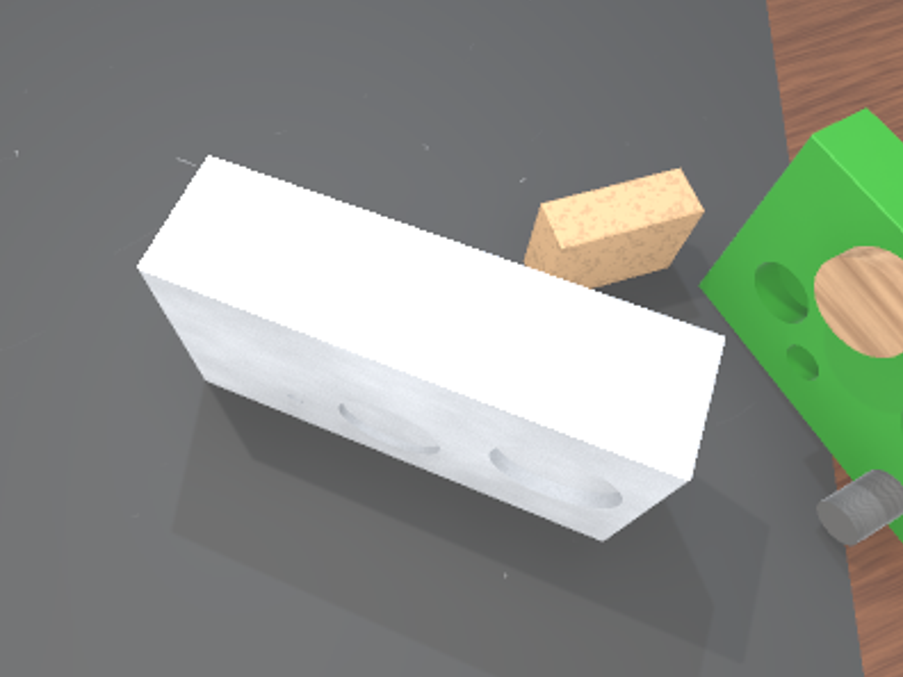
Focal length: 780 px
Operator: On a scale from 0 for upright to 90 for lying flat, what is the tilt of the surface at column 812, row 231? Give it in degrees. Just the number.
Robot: 0
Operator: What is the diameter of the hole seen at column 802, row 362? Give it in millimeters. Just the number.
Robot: 15
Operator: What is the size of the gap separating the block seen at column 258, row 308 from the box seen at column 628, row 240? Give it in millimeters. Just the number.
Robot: 42
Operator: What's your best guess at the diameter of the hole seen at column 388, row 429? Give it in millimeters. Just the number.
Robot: 39
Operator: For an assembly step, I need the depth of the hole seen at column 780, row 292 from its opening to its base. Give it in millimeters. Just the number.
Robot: 12
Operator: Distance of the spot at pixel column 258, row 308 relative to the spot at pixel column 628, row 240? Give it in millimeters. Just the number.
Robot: 156
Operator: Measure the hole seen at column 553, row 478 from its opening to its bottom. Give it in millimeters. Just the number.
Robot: 5
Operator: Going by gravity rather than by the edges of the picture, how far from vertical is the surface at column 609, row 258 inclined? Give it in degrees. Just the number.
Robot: 0
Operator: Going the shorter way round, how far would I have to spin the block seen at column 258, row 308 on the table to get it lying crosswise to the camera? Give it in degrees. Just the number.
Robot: 21
